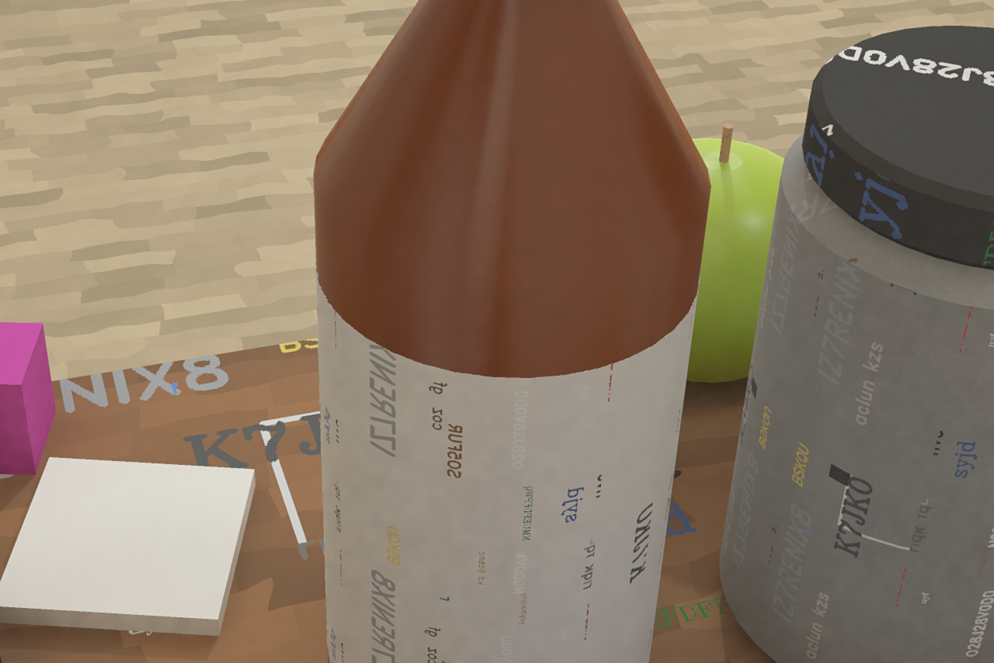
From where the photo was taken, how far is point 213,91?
2283 millimetres

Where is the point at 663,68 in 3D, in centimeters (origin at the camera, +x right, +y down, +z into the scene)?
(23.3, -36.8, 238.4)

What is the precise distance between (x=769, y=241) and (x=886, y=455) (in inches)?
4.30

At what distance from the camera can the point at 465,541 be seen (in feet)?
0.995

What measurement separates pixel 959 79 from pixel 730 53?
7.023ft

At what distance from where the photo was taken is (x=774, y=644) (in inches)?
14.71

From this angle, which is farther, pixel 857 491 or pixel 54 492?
pixel 54 492

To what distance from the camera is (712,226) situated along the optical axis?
1.397 feet

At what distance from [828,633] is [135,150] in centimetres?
188.9

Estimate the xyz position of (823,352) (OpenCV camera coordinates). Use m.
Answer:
(0.063, 0.004, 0.328)

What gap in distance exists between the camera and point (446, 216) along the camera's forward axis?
0.270m

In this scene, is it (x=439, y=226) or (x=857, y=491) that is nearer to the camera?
(x=439, y=226)

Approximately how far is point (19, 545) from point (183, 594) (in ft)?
0.141

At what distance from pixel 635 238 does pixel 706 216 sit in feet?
0.072

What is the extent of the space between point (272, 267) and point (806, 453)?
1646mm

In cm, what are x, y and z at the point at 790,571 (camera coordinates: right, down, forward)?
(6.2, 5.1, 36.0)

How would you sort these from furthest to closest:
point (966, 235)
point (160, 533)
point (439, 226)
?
point (160, 533)
point (966, 235)
point (439, 226)

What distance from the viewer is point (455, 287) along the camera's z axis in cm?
27.1

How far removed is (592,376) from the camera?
0.932ft

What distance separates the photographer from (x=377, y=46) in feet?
7.889

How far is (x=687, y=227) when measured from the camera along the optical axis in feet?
0.929

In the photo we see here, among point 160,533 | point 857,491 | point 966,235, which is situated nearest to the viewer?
point 966,235
